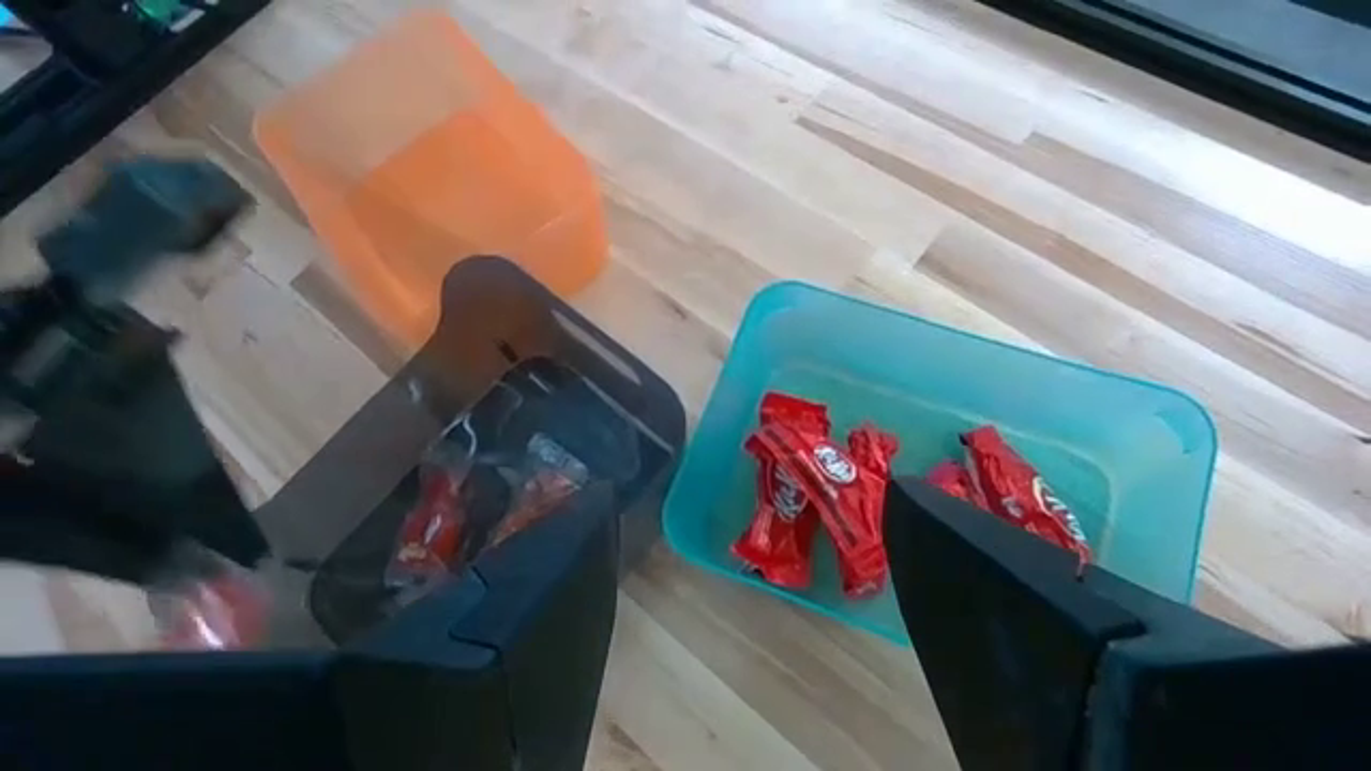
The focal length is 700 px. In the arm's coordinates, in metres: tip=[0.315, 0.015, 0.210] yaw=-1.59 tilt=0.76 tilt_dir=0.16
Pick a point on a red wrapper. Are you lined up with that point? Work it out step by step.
Red wrapper: pixel (1020, 500)
Spot straight below the gripper: (805, 615)
Offset right in the picture: about 0.094 m
Offset up in the picture: about 0.044 m
Picture right, in the arm's axes = (cos(yaw), sin(yaw)) = (cos(-1.59), sin(-1.59)) = (-0.019, -1.000)
Picture up, in the arm's axes = (-sin(yaw), cos(yaw)) = (1.000, -0.019)
Move = offset right * picture right + offset up * picture up = 0.094 * (-0.019, -1.000) + 0.044 * (1.000, -0.019) = (0.042, -0.095) m
New position = tip + move = (0.315, 0.015) + (0.042, -0.095) = (0.357, -0.080) m
Distance to move = sqrt(0.042^2 + (-0.095)^2) = 0.104 m
Lined up (within 0.02 m)? 0.104 >= 0.02, so no
